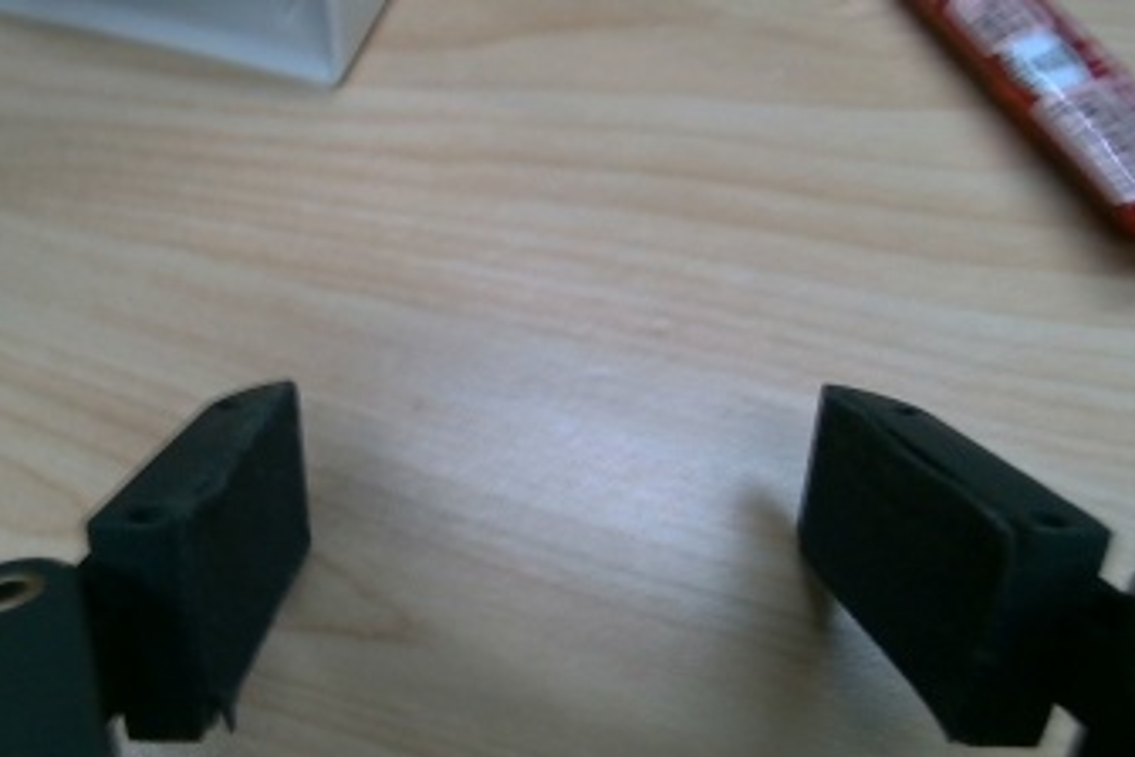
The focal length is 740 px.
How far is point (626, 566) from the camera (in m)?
0.102
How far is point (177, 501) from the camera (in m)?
0.063
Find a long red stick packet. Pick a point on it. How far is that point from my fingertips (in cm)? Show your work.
Where the fingertips would meet: pixel (553, 448), depth ≈ 11.2 cm
Long red stick packet: pixel (1072, 92), depth ≈ 12.9 cm
Forward = object depth − fingertip depth = 12.9 − 11.2 = 1.7 cm
Right of the fingertips ≈ 9.4 cm
Down from the fingertips ≈ -6.2 cm
Distance = √(forward² + right² + down²) = √(1.7² + 9.4² + (-6.2)²) = 11.4 cm
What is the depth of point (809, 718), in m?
0.094
